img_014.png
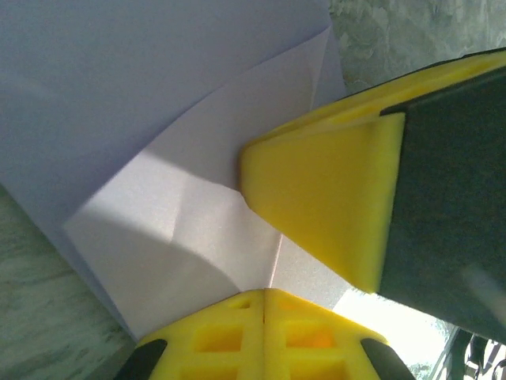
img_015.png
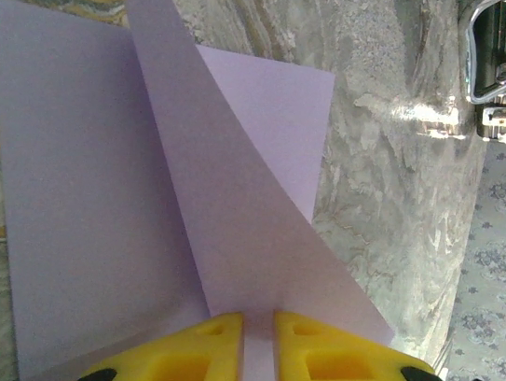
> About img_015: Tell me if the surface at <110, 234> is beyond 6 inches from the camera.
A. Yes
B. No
B
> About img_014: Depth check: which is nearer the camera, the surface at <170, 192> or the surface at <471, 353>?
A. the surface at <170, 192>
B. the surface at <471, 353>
A
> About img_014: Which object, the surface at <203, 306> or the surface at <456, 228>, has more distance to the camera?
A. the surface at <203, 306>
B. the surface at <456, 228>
A
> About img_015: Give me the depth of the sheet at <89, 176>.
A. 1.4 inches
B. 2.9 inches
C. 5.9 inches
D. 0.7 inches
B
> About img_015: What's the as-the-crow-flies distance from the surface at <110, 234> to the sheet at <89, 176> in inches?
0.6 inches
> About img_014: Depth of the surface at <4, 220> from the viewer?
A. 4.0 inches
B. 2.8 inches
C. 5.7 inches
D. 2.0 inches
D
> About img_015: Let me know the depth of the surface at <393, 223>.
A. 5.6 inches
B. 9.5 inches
B
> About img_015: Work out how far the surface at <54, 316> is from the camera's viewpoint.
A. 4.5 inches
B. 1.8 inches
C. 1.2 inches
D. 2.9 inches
D
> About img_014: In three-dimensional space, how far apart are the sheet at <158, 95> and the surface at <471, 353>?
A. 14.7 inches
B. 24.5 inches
A
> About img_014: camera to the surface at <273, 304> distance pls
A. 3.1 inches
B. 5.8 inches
A
